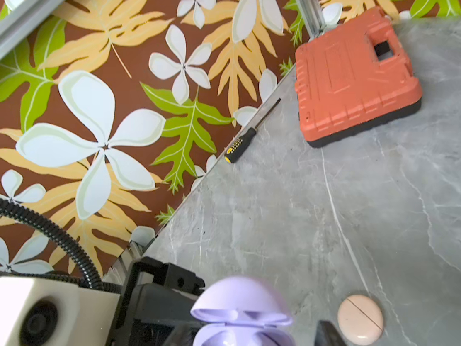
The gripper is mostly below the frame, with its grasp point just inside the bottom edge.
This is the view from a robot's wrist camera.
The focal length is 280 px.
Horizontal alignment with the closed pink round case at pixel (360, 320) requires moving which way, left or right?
Right
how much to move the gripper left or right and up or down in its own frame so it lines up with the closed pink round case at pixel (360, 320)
Right: 12.6 cm, down: 18.5 cm
